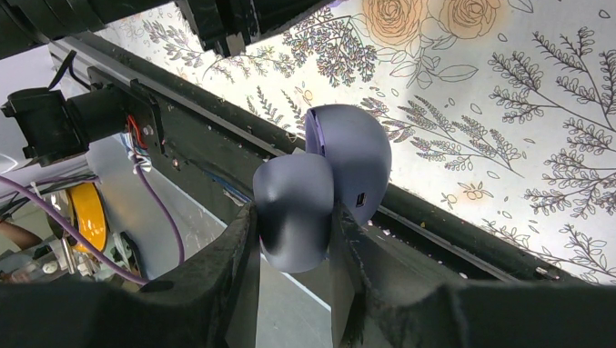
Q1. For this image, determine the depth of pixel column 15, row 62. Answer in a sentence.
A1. It's roughly 67.4 cm from the lens.

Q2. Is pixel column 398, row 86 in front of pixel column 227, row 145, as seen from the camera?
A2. Yes

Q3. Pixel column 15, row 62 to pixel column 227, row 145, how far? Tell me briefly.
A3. 55.5 cm or so.

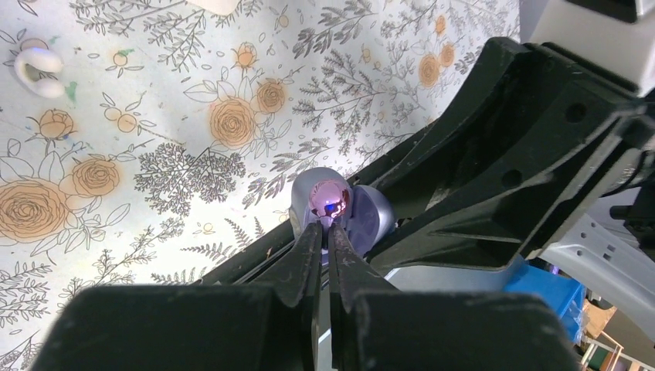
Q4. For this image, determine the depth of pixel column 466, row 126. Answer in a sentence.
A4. It's roughly 16.6 cm from the lens.

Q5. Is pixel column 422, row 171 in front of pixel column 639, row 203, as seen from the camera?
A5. Yes

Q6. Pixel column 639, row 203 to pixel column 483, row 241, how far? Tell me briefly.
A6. 12.4 cm or so.

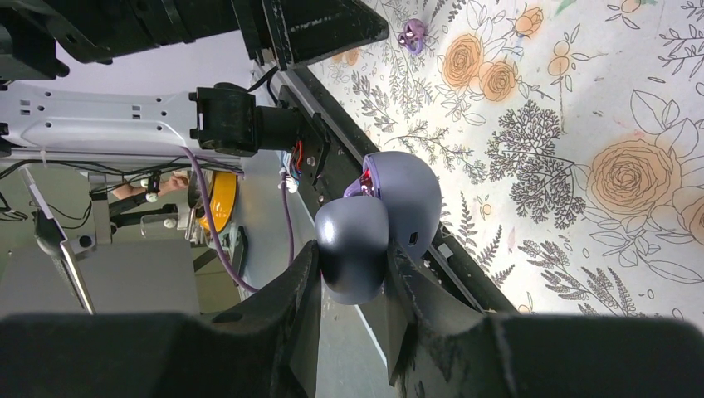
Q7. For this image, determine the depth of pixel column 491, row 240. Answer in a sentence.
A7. It's roughly 25.8 cm from the lens.

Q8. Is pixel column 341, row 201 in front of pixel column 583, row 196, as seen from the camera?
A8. Yes

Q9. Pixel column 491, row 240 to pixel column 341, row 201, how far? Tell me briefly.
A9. 17.1 cm or so.

